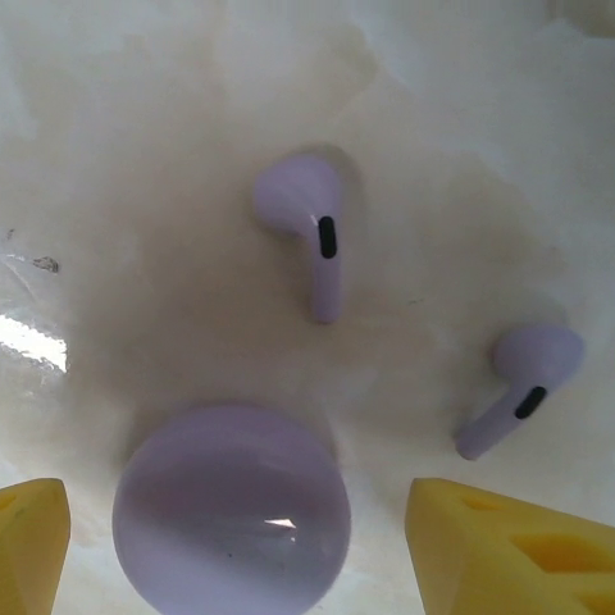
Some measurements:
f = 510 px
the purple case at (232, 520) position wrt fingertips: left 0.1cm, down 0.6cm, forward 0.1cm
